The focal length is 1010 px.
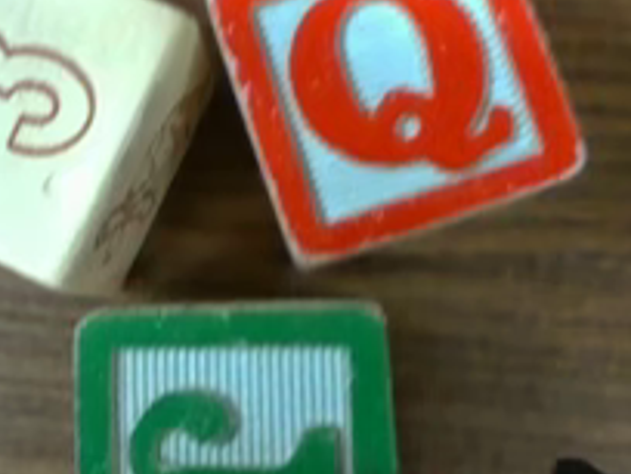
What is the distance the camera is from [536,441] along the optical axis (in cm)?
12.6

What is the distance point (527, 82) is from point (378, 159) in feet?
0.05

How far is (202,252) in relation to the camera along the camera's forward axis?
126 millimetres

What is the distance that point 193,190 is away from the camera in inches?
4.98

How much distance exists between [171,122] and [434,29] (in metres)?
0.03

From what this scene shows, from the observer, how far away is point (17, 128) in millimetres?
97

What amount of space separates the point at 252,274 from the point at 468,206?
0.04 metres

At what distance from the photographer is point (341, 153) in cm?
9.7

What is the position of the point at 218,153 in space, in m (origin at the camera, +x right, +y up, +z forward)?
(-0.012, 0.011, 0.126)

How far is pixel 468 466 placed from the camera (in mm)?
126

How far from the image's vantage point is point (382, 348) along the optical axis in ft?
0.32

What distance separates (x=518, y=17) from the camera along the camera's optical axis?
9.7 centimetres

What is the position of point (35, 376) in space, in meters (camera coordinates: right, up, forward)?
(-0.035, -0.017, 0.126)

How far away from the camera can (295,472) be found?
9.5cm

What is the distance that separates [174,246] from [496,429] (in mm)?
45

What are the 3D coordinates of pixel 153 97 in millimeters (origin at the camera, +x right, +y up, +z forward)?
(-16, 14, 99)

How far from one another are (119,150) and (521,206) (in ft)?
0.18

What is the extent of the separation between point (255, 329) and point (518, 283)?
0.04m
